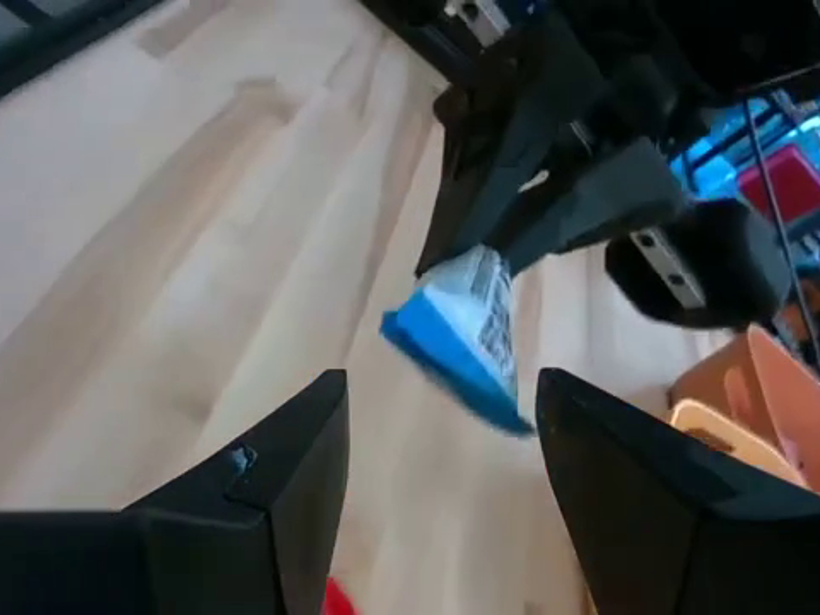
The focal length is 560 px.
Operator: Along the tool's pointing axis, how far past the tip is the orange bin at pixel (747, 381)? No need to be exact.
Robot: The orange bin at pixel (747, 381): 26 centimetres.
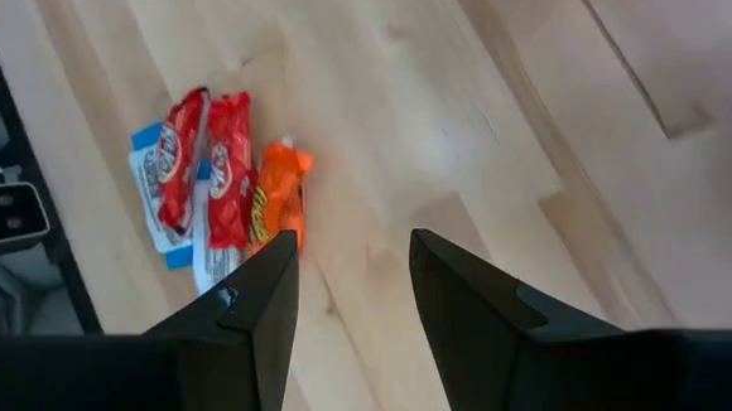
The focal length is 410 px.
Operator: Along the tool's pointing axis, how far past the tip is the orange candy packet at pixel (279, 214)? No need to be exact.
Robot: The orange candy packet at pixel (279, 214): 11 centimetres.
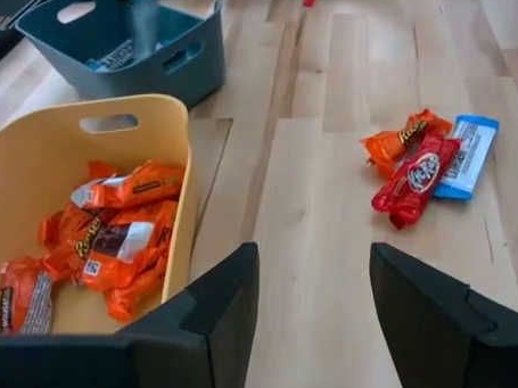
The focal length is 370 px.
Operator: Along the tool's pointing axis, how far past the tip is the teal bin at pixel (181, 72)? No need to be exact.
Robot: The teal bin at pixel (181, 72): 26 centimetres.
